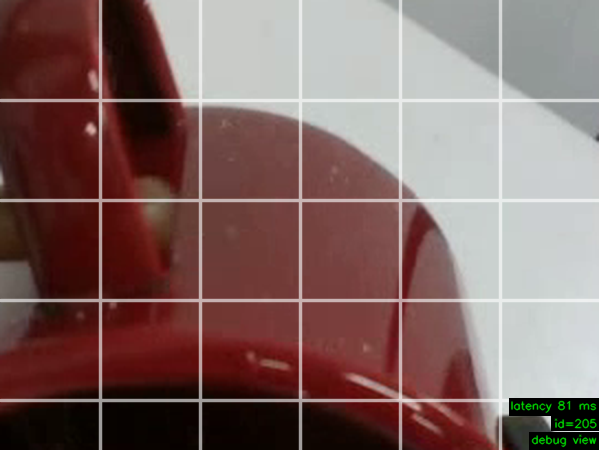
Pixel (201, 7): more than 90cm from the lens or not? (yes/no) No.
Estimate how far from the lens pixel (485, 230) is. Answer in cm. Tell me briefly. 49.7cm.
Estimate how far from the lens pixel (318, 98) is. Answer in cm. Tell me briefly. It's 51.1cm away.
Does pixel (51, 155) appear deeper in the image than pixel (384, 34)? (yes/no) No.
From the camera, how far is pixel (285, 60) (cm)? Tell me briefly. 51.9cm.
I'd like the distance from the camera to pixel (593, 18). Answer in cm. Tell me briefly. The depth is 98.5cm.
